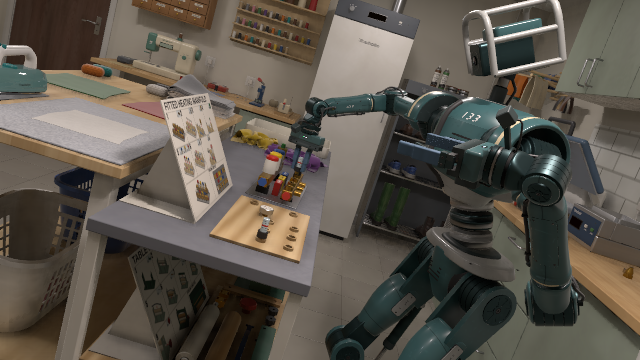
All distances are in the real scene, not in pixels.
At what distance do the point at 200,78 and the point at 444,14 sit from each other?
211.5 cm

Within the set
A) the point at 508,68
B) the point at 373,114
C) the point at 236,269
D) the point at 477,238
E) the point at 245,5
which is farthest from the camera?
the point at 245,5

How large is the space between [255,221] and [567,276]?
779 mm

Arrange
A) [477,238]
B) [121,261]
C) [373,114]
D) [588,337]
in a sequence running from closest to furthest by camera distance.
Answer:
[477,238] < [588,337] < [121,261] < [373,114]

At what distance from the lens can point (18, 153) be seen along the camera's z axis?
146.87 inches

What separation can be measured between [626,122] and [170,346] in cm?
247.0

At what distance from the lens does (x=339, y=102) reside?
1.701m

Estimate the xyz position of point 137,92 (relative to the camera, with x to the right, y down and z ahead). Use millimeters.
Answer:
(-849, -407, 2378)

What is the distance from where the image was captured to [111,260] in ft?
7.084

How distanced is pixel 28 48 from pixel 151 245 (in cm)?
96.2

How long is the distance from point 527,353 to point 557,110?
84.94 inches

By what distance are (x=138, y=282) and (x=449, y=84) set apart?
361.5 centimetres

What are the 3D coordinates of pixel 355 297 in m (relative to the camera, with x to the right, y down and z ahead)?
(0.215, 0.711, 3.095)

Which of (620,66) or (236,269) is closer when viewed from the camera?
(236,269)

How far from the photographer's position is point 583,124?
3.060 meters

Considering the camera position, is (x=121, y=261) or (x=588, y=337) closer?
(x=588, y=337)

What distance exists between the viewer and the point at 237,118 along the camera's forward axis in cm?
255.2

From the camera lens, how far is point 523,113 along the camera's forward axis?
3.954ft

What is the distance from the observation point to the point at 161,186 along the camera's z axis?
1.307 meters

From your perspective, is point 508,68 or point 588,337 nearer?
point 508,68

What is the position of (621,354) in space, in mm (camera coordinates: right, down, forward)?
(800, 463, 1356)

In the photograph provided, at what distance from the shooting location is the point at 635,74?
2.132m

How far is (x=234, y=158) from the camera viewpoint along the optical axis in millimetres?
2043
